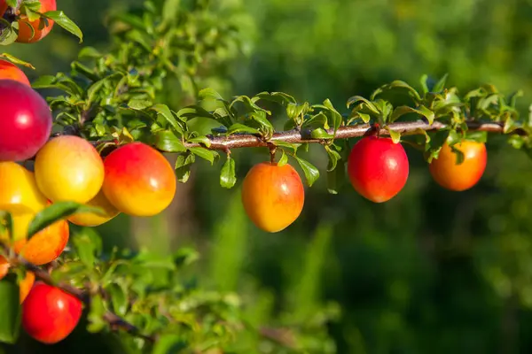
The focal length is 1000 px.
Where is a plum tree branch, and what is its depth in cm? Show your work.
Position in the image: (341, 133)
Opposite edges: (187, 143), (522, 130)
Size in pixels = sqrt((522 - 187)^2 + (143 - 130)^2) = 335 px
True size ≈ 15.0 cm
Depth = focal length * true size / size in pixels = 1000 * 15.0 / 335 = 44.8 cm
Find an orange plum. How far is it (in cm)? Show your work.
Position in the image: (138, 180)
Opposite edges: (112, 152), (165, 208)
Size in pixels = sqrt((165 - 112)^2 + (208 - 152)^2) = 77 px
True size ≈ 3.1 cm
Depth = focal length * true size / size in pixels = 1000 * 3.1 / 77 = 40.3 cm
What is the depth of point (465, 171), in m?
0.494
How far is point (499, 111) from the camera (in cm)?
50.4
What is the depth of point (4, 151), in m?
0.384
